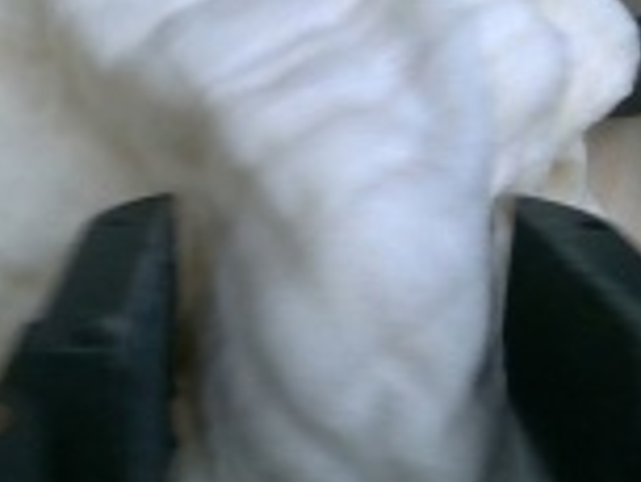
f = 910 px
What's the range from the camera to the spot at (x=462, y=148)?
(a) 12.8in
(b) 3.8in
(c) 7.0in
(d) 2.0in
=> b
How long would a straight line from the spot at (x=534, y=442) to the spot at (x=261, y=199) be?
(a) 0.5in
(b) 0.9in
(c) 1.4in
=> c
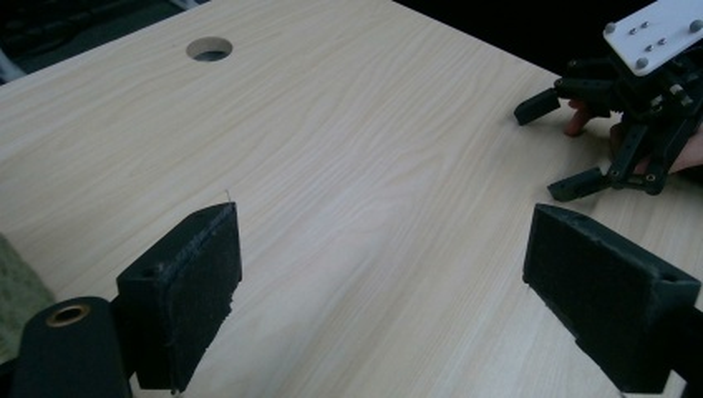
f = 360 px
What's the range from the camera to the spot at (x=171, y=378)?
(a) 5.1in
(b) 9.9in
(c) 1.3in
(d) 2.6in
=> d
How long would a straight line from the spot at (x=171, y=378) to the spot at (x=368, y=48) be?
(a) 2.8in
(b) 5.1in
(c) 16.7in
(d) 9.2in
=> c
